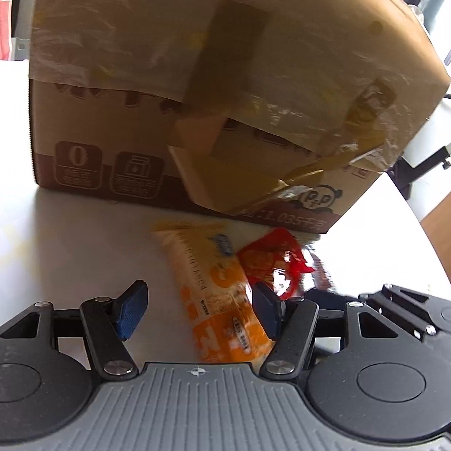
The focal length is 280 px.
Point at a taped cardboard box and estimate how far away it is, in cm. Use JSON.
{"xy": [101, 143], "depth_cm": 17.0}
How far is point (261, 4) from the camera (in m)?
0.103
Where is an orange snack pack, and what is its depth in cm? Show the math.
Position in the image: (211, 277)
Edges: (185, 306), (247, 281)
Apparent span = sqrt((247 - 185)**2 + (306 - 281)**2) = 67 px
True span ~ 4.3 cm
Depth = focal length * true span / apparent span = 280 * 4.3 / 67 = 18.0 cm
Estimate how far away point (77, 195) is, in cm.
20.6
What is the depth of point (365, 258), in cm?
28.5
